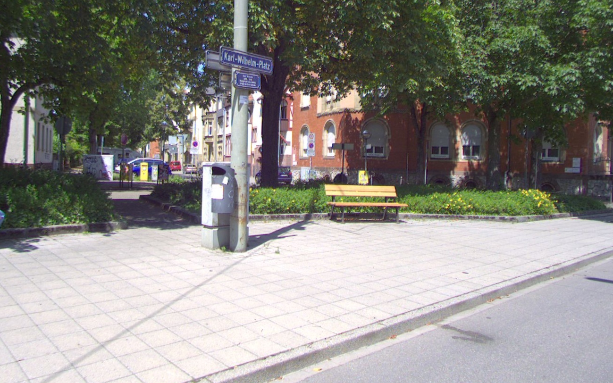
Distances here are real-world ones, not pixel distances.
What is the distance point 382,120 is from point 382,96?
154 centimetres

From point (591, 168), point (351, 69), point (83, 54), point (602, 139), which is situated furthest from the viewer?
point (602, 139)

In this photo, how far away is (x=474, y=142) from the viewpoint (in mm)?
33578

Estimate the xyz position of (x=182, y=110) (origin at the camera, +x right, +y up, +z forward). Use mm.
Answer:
(-12162, 7641, 44537)

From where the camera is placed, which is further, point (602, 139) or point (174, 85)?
point (602, 139)

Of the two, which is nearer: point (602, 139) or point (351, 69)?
point (351, 69)

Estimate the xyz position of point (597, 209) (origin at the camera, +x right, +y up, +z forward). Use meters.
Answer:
(10.54, -0.60, 18.87)

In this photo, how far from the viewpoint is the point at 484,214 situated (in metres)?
13.5

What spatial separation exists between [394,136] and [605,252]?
938 inches

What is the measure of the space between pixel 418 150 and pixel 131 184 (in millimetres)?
19579

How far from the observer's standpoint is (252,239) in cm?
815

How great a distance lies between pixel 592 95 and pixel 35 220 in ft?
54.3

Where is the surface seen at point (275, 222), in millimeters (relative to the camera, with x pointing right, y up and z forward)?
(-674, -654, 10189)

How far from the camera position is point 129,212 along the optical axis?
11.0 metres

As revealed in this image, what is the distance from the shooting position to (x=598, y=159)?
3383 centimetres

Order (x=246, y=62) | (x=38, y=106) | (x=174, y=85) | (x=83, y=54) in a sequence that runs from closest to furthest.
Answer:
(x=246, y=62)
(x=83, y=54)
(x=174, y=85)
(x=38, y=106)

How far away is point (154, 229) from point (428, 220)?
22.9 feet

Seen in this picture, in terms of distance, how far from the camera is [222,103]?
2421 inches

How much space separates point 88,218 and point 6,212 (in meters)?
1.31

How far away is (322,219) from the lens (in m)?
11.3

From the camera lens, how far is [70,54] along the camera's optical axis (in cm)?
995

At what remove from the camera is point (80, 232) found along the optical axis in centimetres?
755

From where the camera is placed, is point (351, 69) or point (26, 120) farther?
point (26, 120)
